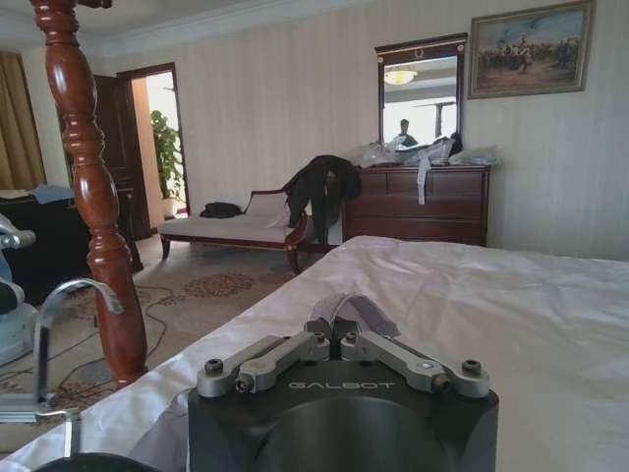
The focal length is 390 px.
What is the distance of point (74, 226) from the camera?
314.9 cm

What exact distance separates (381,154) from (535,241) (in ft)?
4.853

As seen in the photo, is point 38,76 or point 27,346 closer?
point 27,346

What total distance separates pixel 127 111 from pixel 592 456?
17.475 feet

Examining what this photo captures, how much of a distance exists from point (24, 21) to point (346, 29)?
3.470 m

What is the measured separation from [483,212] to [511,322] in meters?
2.180

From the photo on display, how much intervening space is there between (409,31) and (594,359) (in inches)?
128.35

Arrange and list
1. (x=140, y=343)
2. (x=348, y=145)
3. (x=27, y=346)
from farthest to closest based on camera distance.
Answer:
1. (x=348, y=145)
2. (x=27, y=346)
3. (x=140, y=343)

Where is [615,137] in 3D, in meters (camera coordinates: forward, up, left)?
(2.829, 0.756, -2.276)

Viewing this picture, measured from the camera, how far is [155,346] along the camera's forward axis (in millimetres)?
2164

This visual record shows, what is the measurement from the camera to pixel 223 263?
149.43 inches

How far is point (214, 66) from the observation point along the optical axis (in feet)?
13.680

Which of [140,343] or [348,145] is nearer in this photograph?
[140,343]

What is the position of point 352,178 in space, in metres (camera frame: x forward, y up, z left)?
(3.199, 0.501, -0.354)

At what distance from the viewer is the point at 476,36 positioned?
306.0 centimetres

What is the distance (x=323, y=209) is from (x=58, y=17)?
2.419 meters

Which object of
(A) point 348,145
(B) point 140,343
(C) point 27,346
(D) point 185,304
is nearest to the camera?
(B) point 140,343

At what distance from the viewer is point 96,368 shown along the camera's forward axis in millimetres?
1972

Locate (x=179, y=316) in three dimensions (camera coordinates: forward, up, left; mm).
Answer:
(2594, -523, 881)

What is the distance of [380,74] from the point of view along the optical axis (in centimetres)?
339.9

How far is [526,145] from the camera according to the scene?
121.42 inches

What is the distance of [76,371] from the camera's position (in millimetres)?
1949

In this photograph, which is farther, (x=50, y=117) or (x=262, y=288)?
(x=50, y=117)
